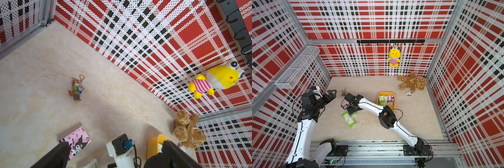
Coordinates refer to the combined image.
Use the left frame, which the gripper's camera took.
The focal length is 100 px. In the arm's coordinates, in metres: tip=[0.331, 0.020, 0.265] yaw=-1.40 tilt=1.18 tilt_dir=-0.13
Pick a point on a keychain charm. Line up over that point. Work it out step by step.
Keychain charm: at (77, 88)
Where the gripper would land: (57, 158)
Offset right in the picture ≈ 0.001 m
Offset up in the picture ≈ 0.196 m
Picture right, in the arm's axes = (cos(yaw), sin(yaw)) = (cos(-1.40), sin(-1.40)) = (0.170, -0.985)
Picture up, in the arm's axes = (-sin(yaw), cos(yaw)) = (0.985, 0.170)
Move = offset right × picture right + offset up × picture up = 0.001 × (0.170, -0.985) + 0.196 × (0.985, 0.170) = (0.193, 0.032) m
Goal = tip + move = (0.331, 0.020) + (0.193, 0.032) = (0.524, 0.052) m
Length of the move = √(0.193² + 0.032²) = 0.196 m
Lined up already (within 0.02 m)? 0.196 ≥ 0.02, so no
